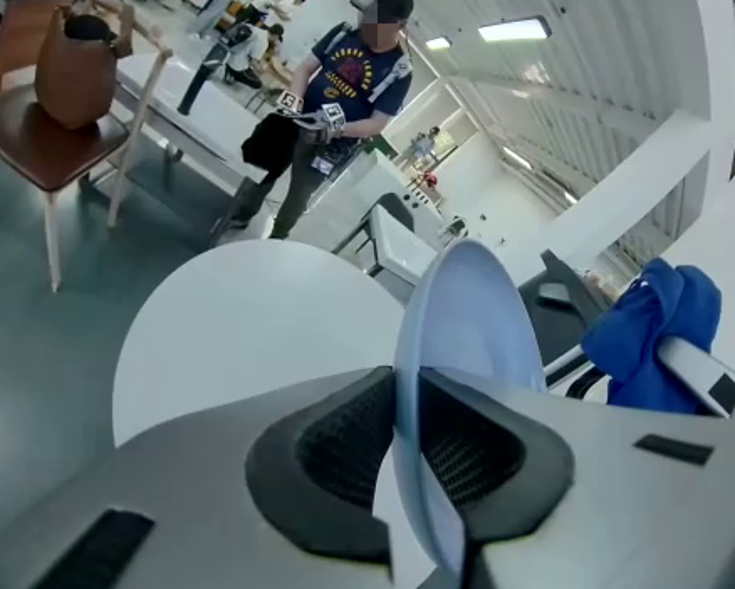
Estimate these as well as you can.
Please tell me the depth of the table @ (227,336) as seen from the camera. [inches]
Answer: 11 inches
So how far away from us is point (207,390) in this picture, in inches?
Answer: 9 inches
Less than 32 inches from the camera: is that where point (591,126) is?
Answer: no
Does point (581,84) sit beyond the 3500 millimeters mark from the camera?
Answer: no
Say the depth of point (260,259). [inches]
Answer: 14 inches
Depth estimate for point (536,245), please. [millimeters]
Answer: 1193 millimeters
